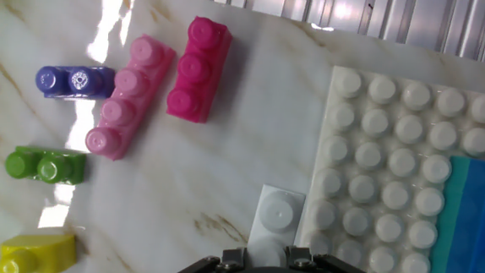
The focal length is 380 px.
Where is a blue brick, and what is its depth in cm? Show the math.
Position in the image: (62, 81)
Edge pixels: (74, 97), (75, 66)
Apparent span = sqrt((75 - 74)^2 + (97 - 66)^2) = 31 px
Actual span ≈ 3.0 cm
Depth = focal length * actual span / apparent span = 380 * 3.0 / 31 = 36.8 cm
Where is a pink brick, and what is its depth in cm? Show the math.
Position in the image: (138, 80)
Edge pixels: (100, 154), (157, 41)
Apparent span = sqrt((157 - 100)^2 + (154 - 41)^2) = 127 px
Actual span ≈ 12.0 cm
Depth = focal length * actual span / apparent span = 380 * 12.0 / 127 = 35.9 cm
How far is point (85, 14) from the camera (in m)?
0.391
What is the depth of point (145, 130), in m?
0.397
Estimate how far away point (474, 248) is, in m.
0.299
